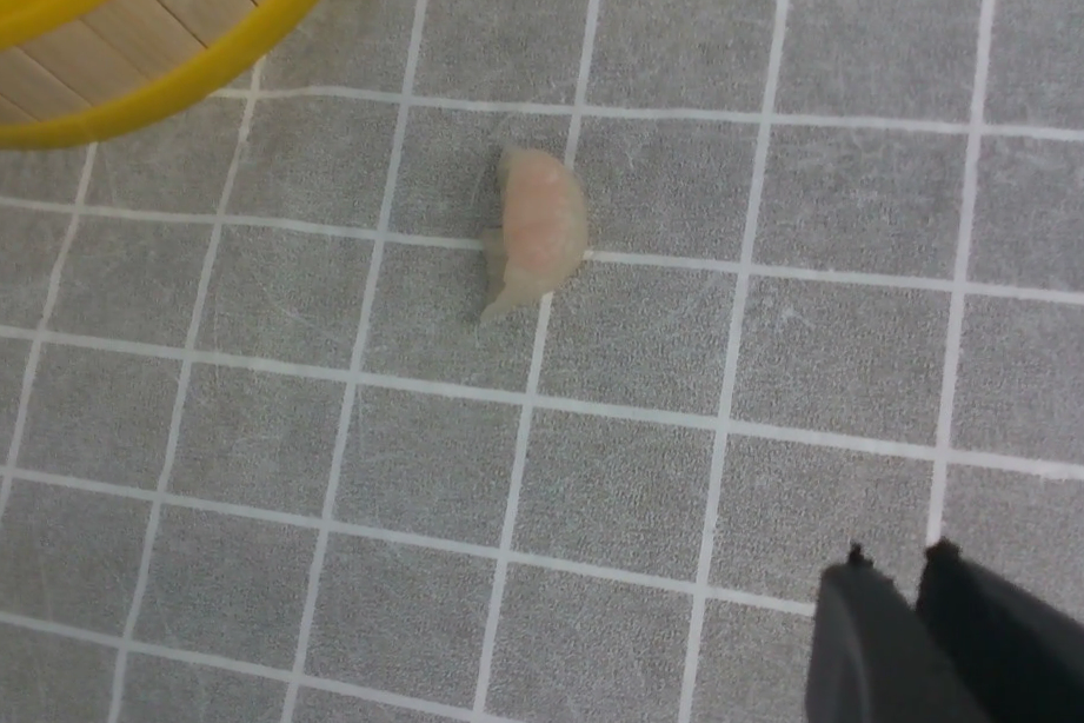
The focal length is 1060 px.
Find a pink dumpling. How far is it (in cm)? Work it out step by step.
Location: (534, 232)
Opposite edges: (534, 304), (539, 150)
Span in the image = sqrt((539 - 534)**2 + (304 - 150)**2) = 154 px
Real span ~ 3.9 cm
Depth = focal length * real span / span in the image = 1060 * 3.9 / 154 = 26.8 cm
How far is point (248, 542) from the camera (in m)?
0.281
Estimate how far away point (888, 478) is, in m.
0.245
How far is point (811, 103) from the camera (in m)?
0.268
